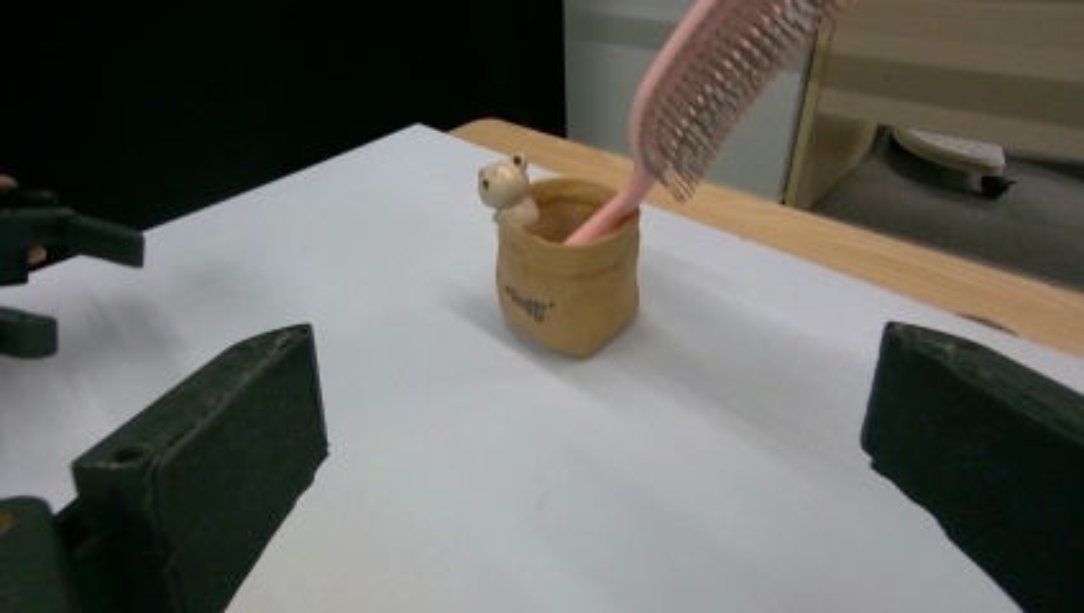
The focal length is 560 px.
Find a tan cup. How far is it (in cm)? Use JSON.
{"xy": [566, 287], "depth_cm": 28.3}
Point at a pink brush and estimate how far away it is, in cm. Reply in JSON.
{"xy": [735, 42], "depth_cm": 22.3}
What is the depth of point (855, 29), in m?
1.189
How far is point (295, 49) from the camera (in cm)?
124.8
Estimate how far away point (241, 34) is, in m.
1.143
